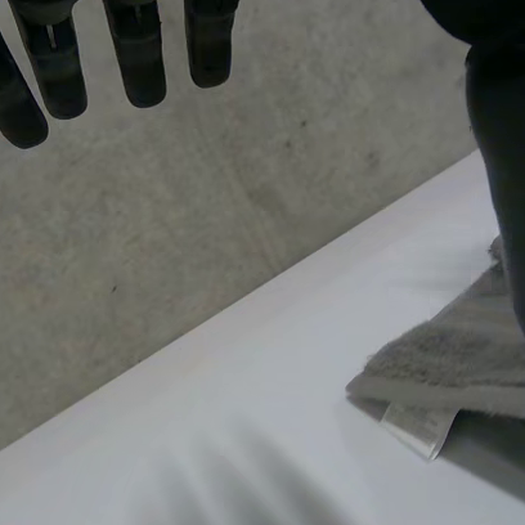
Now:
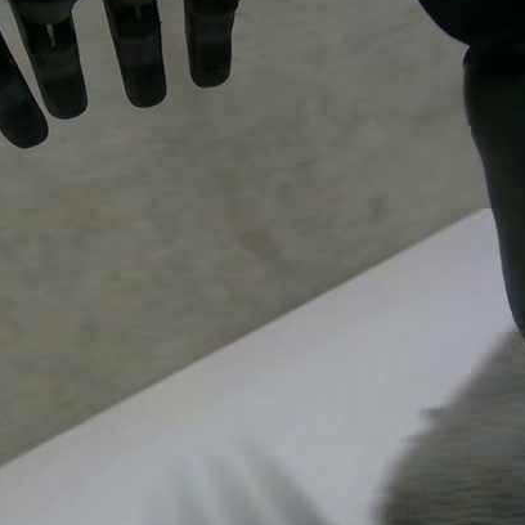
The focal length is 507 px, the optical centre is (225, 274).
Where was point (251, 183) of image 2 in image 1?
[256, 142]
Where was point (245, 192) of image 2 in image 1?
[251, 151]
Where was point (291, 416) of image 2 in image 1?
[329, 332]
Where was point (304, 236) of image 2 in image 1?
[308, 190]
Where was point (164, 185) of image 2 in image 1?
[175, 148]
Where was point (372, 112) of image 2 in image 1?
[363, 71]
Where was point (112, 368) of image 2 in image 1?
[139, 325]
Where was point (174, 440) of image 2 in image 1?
[218, 371]
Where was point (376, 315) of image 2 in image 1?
[387, 250]
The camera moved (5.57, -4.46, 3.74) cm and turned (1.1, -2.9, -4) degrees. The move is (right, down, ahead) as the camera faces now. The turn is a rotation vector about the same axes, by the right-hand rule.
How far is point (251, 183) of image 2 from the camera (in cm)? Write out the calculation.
Same point in image 1: (256, 142)
Lens distortion: small
Corrected for the turn = (256, 142) rotated by (-1.1, 2.9, 4) degrees = (290, 155)
Disparity in x = 290 - 251 = 39 px
Pixels from centre = 290 - 225 = 65 px
Depth = (focal length * move right - pixels from centre * move ahead) / disparity = (507 * 5.57 - 65 * 3.74) / 39 = (2823.99 - 243.1) / 39 = 2580.89 / 39 = 66.2 cm
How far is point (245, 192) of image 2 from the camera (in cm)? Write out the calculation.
Same point in image 1: (251, 151)
Lens distortion: small
Corrected for the turn = (251, 151) rotated by (-1.1, 2.9, 4) degrees = (285, 164)
Disparity in x = 285 - 245 = 40 px
Pixels from centre = 285 - 225 = 60 px
Depth = (focal length * move right - pixels from centre * move ahead) / disparity = (507 * 5.57 - 60 * 3.74) / 40 = (2823.99 - 224.4) / 40 = 2599.59 / 40 = 65.0 cm
